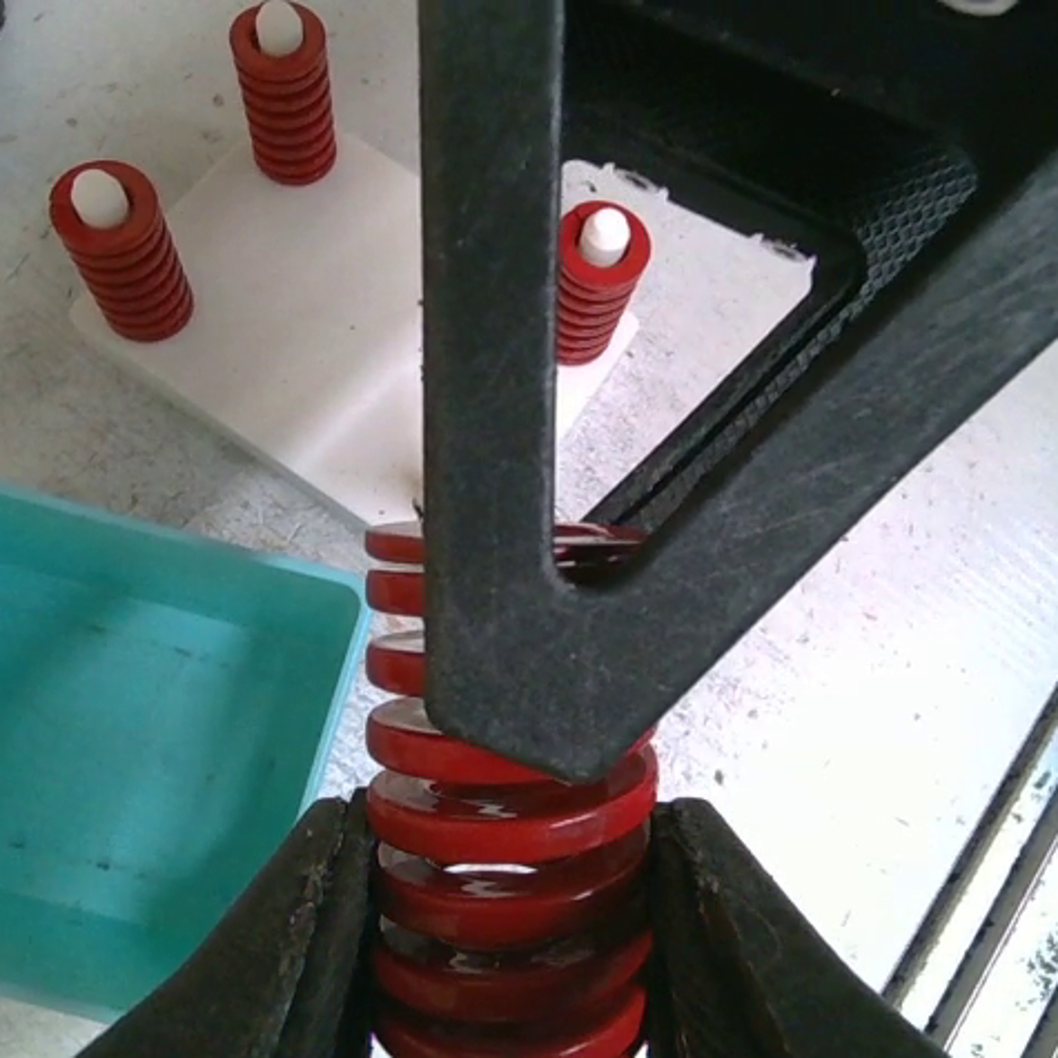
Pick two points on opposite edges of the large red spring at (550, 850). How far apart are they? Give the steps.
Actual size ≈ 2.6 cm
Edges: (379, 850), (644, 850)
Size in pixels = 644 - 379 = 265 px
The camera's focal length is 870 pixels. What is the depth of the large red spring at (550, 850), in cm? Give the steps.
Depth = focal length × actual size / size in pixels = 870 × 2.6 / 265 = 8.5 cm
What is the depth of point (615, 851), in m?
0.08
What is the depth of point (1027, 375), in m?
0.35
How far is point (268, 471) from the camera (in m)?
0.30
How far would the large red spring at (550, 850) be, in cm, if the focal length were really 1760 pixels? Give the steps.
Depth = focal length × actual size / size in pixels = 1760 × 2.6 / 265 = 17.3 cm
